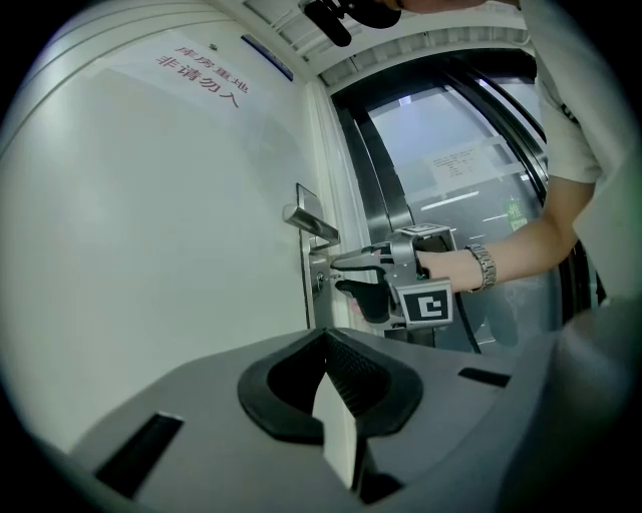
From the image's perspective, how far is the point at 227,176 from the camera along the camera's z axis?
6.66 inches

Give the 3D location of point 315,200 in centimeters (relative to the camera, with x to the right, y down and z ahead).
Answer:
(-1.5, -12.4, 33.4)

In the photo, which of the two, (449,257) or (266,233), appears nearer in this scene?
(449,257)

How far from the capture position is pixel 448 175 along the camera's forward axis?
0.535 metres

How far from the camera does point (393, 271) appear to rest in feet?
0.552

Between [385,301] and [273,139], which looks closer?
[385,301]

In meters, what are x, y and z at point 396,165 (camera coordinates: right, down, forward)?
(0.393, -0.470, 0.682)

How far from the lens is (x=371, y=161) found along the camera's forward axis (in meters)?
0.760

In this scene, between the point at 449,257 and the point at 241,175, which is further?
the point at 241,175

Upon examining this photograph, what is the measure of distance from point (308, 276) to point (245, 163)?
20.9 centimetres

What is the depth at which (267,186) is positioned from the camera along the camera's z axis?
22.8cm

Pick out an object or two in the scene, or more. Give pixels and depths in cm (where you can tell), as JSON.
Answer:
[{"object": "white door", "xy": [162, 220]}, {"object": "steel lever handle", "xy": [311, 222], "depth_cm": 19.1}]

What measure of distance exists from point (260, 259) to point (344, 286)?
14.1 cm

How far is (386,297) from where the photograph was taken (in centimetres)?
18.4

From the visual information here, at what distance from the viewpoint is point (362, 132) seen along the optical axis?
2.691ft

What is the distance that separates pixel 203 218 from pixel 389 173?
2.740ft

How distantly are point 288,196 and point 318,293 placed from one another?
0.608 ft

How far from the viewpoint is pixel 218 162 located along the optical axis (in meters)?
0.159
